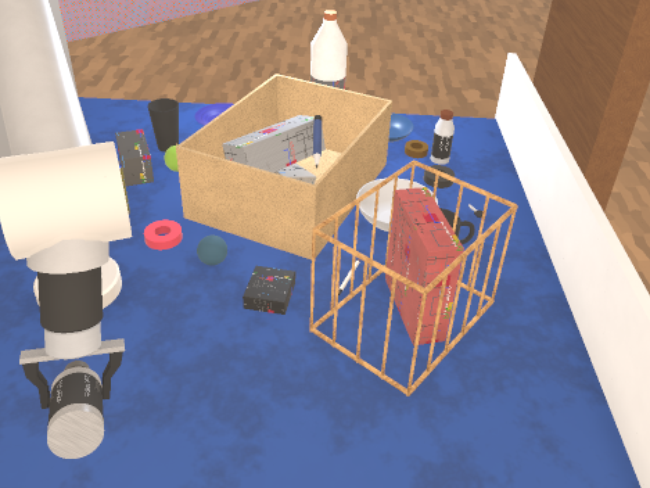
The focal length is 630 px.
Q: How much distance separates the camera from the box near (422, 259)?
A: approx. 0.963m
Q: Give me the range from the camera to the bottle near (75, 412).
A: approx. 0.673m
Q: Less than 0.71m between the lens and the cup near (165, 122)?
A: no
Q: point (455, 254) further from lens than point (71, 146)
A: yes
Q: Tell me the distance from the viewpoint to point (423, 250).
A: approx. 0.952m
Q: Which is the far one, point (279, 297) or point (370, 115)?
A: point (370, 115)
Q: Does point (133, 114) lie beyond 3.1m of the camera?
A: no
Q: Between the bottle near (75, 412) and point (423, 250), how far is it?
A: approx. 0.520m
